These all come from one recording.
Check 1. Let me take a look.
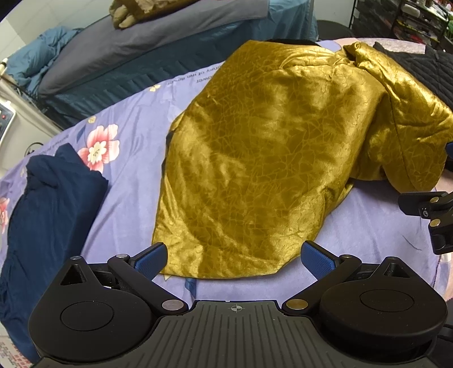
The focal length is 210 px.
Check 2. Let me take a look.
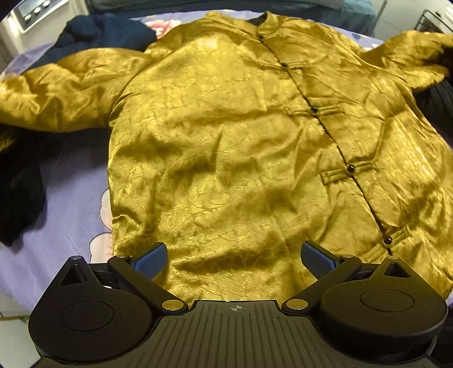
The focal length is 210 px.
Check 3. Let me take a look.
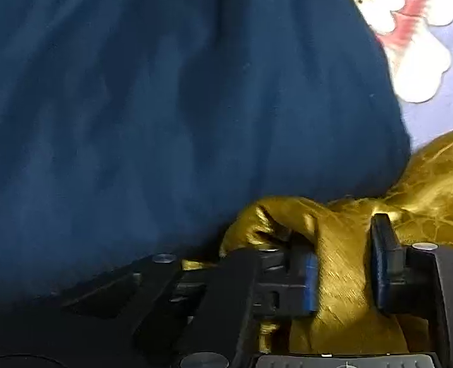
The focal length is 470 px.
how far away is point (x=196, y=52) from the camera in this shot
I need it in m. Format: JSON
{"value_m": 0.173}

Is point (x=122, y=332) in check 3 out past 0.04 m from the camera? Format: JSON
{"value": true}

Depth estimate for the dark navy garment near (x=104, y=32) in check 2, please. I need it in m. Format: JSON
{"value_m": 0.240}

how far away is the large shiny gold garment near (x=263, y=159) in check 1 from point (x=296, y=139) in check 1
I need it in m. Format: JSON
{"value_m": 0.046}

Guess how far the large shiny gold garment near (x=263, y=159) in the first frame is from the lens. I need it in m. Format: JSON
{"value_m": 0.249}

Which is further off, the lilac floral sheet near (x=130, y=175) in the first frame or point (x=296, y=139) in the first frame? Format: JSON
{"value": "lilac floral sheet near (x=130, y=175) in the first frame"}

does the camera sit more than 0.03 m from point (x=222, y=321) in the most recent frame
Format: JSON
{"value": true}

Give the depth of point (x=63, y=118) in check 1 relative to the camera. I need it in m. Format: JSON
{"value_m": 1.012}

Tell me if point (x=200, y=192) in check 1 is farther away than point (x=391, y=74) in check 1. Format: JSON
{"value": true}

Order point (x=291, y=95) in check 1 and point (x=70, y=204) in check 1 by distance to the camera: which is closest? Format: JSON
{"value": "point (x=291, y=95) in check 1"}

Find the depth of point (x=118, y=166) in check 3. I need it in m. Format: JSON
{"value_m": 0.164}

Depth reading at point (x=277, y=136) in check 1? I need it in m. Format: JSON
{"value_m": 0.239}

